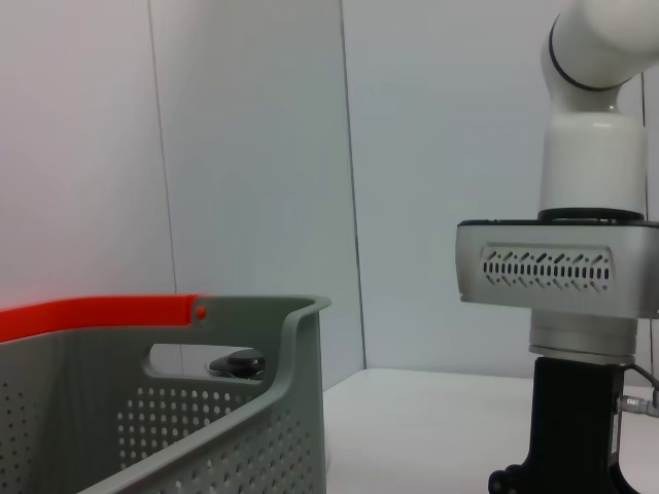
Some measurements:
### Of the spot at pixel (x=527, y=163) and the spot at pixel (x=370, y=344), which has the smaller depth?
The spot at pixel (x=527, y=163)

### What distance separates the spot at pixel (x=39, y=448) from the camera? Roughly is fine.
Around 48 centimeters

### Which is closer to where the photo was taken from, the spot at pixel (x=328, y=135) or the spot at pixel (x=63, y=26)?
The spot at pixel (x=63, y=26)

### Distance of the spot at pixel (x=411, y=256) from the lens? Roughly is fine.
Around 90 centimeters

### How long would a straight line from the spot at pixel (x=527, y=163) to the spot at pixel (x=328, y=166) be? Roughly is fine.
Around 26 centimeters

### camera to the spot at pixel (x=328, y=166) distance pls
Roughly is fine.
Around 87 centimeters

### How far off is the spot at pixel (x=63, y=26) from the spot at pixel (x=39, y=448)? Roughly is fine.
Around 33 centimeters

